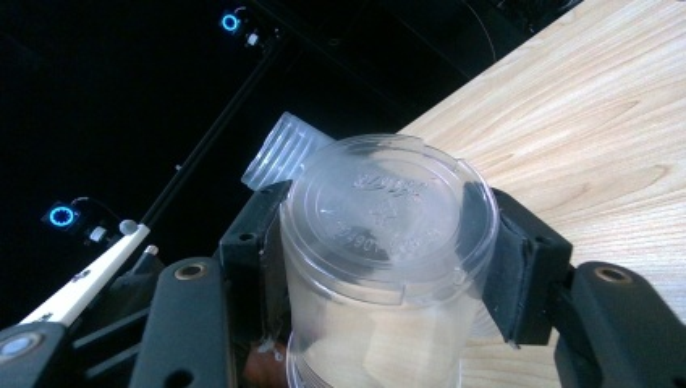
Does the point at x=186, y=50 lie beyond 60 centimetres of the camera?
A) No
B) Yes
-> B
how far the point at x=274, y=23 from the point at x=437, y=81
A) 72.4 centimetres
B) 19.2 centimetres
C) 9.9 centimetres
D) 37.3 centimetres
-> A
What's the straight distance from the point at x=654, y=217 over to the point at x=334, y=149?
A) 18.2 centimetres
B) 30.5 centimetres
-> A
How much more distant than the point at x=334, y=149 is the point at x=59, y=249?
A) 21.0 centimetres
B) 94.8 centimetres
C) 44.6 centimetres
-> B
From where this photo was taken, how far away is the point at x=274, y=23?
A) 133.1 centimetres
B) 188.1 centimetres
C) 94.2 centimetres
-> A
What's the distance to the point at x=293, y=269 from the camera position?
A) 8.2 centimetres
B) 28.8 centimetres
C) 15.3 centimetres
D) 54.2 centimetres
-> A
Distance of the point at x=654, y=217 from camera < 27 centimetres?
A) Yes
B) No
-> A
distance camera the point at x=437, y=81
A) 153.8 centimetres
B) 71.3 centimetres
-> A
